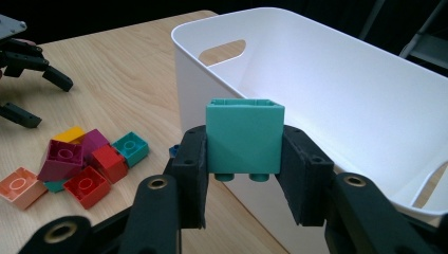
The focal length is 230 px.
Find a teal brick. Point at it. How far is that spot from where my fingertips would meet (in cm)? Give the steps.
Where the fingertips would meet: pixel (241, 140), depth ≈ 11.2 cm
Teal brick: pixel (243, 139), depth ≈ 9.3 cm
Forward = object depth - fingertip depth = 9.3 - 11.2 = -1.9 cm
Right of the fingertips ≈ -0.1 cm
Down from the fingertips ≈ -0.2 cm
Total distance = √(forward² + right² + down²) = √((-1.9)² + (-0.1)² + (-0.2)²) = 1.9 cm
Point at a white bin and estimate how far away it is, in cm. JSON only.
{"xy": [338, 95], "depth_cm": 29.8}
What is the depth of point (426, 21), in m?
1.48
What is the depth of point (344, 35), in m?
0.27
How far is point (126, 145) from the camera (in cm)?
28.3
